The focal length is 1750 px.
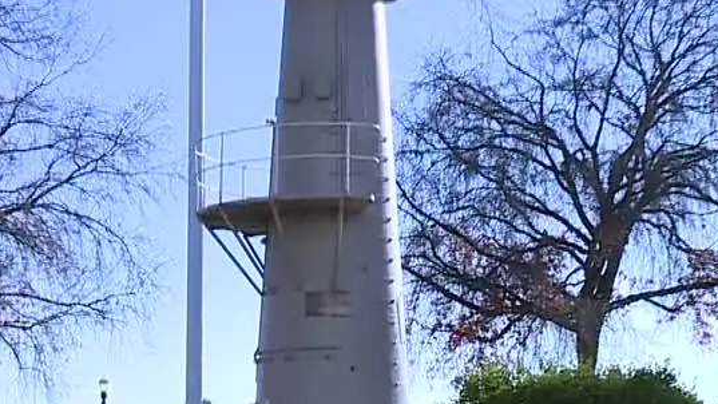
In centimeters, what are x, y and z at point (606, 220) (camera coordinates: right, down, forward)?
(455, 33, 3246)

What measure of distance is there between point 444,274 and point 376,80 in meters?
9.01

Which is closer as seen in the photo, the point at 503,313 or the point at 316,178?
the point at 316,178

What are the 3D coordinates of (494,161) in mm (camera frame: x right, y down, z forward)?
(2526, -762, 32944)

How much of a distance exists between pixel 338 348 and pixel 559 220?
10433mm

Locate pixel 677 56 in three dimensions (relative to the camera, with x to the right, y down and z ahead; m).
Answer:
(5.93, -2.70, 32.95)

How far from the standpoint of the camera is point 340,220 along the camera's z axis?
79.3 ft

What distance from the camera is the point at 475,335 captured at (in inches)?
1320

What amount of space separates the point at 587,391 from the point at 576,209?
13342 mm

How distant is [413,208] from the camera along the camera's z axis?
109 feet

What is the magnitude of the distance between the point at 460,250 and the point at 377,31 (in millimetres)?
9034

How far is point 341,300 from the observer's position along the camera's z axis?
24.0 meters

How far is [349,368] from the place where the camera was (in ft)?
78.2

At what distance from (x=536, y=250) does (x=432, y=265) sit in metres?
1.99

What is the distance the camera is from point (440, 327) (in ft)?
111

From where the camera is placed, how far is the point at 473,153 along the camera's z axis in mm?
32964

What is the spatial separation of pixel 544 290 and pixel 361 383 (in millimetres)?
9233

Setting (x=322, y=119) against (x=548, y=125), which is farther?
(x=548, y=125)

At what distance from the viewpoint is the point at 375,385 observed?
2392 cm

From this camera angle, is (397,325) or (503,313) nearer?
(397,325)

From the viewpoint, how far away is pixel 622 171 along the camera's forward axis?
32.6 metres
